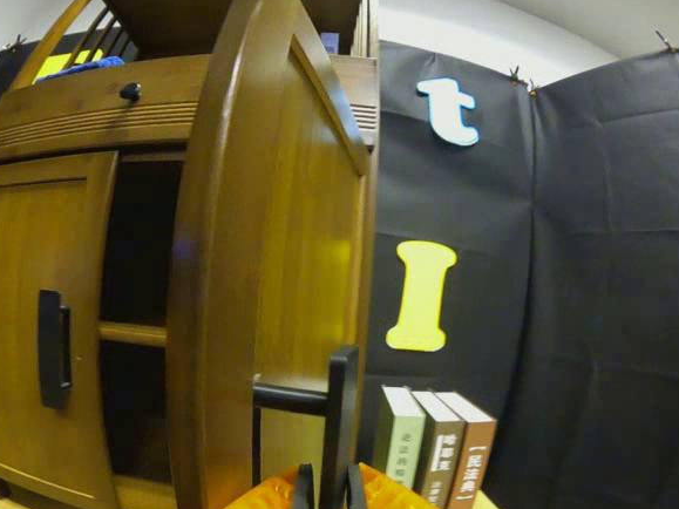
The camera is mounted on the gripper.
1. Range to the spot at (x=22, y=299)? I need it in inches. No need to be exact. Digits only.
13
2. What's the depth of the spot at (x=294, y=476) in this frame? I need it in inches. No need to be exact. Digits only.
5
3. How much is the distance from the spot at (x=615, y=137) to the spot at (x=548, y=434)? I need it in inches. No need to be exact. Digits only.
39
4. Camera distance of the spot at (x=548, y=434)? I need it in inches. No need to be exact. Digits only.
33
5. Which is farther out, the spot at (x=615, y=137) or the spot at (x=26, y=445)?
spot at (x=615, y=137)
6. I want the depth gap: how far behind the spot at (x=345, y=77) is the spot at (x=527, y=400)? I need it in inches. No need to be exact. Digits only.
22
